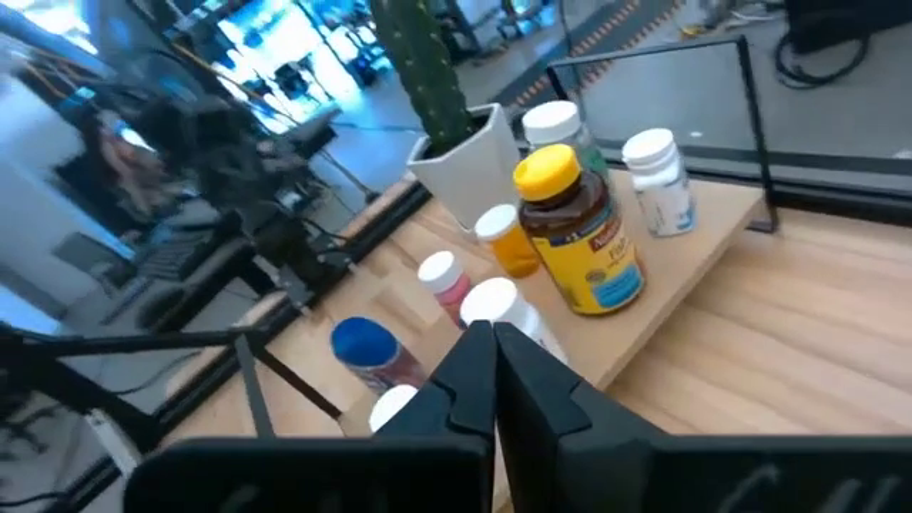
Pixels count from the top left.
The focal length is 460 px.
A gripper closing on the bottle at <572, 223> needs an opening of about 0.07 m.
A gripper closing on the yellow cap at <546, 173> needs an opening of about 0.05 m.
